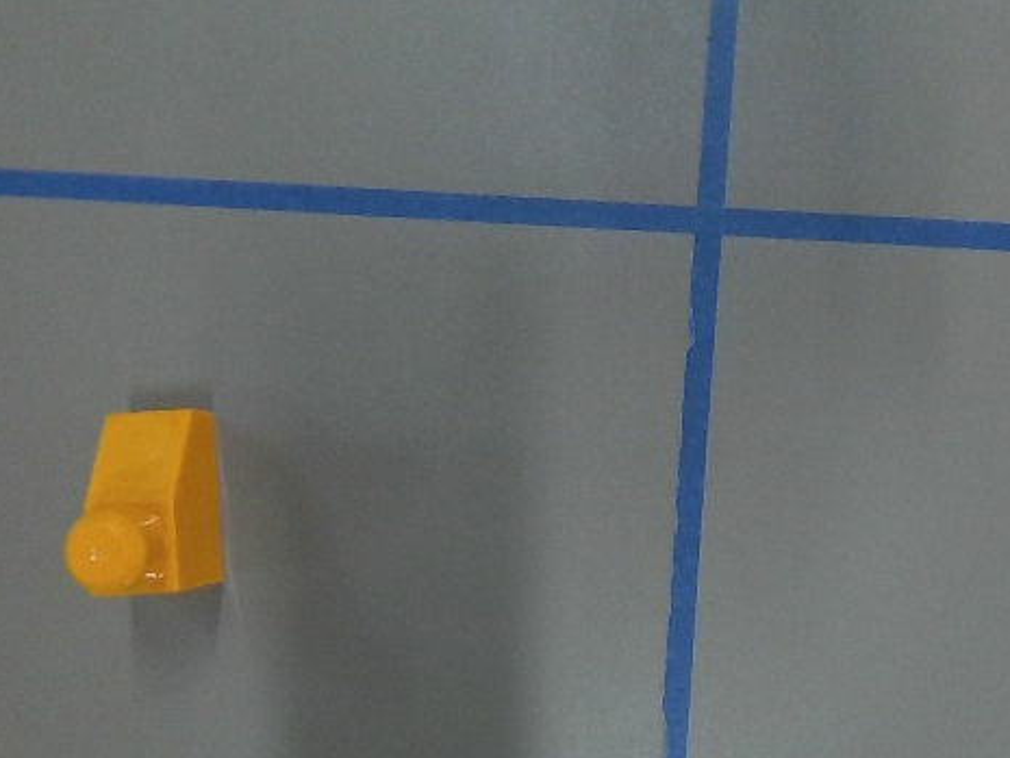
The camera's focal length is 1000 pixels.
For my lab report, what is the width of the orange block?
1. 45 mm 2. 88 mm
1
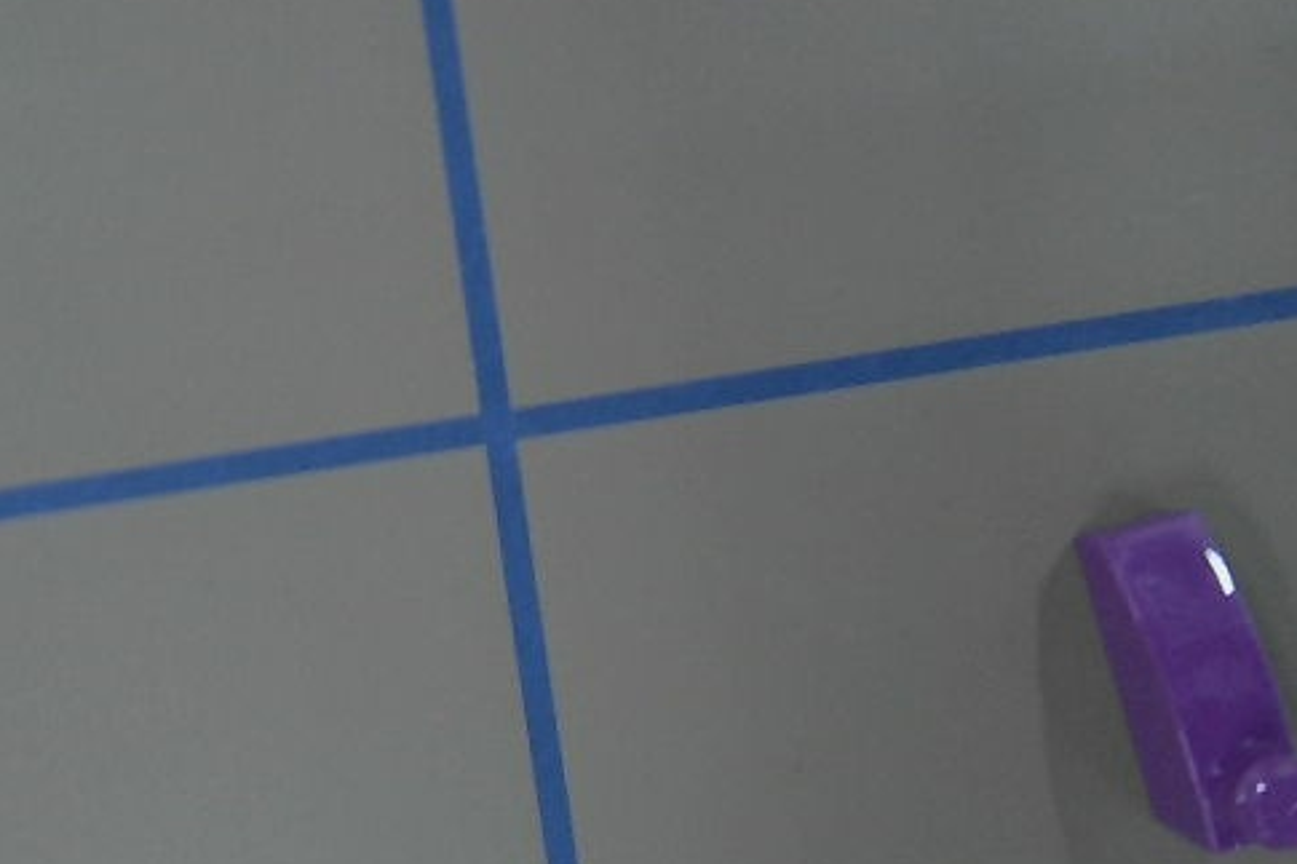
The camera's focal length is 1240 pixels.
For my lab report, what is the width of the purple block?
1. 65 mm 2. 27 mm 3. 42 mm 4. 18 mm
3
